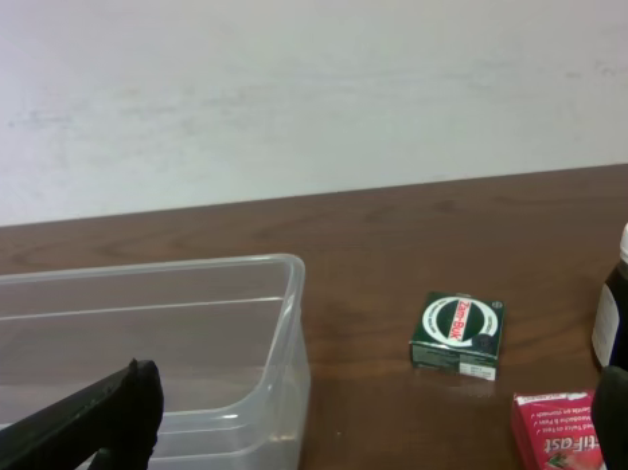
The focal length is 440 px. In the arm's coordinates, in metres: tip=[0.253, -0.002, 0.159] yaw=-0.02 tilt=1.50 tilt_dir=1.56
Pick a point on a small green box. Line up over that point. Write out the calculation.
Small green box: pixel (459, 328)
Going straight down, the gripper lands: below the picture
Offset right in the picture ≈ 0.040 m
Offset up in the picture ≈ 0.186 m
Picture right, in the arm's axes = (cos(yaw), sin(yaw)) = (cos(-0.02), sin(-0.02)) = (1.000, -0.020)
Picture up, in the arm's axes = (-sin(yaw), cos(yaw)) = (0.020, 1.000)
Move = offset right · picture right + offset up · picture up = 0.040 · (1.000, -0.020) + 0.186 · (0.020, 1.000) = (0.044, 0.185) m
New position = tip + move = (0.253, -0.002) + (0.044, 0.185) = (0.297, 0.183) m
Length of the move = √(0.044² + 0.185²) = 0.190 m
Lined up already (within 0.02 m)? 0.190 ≥ 0.02, so no
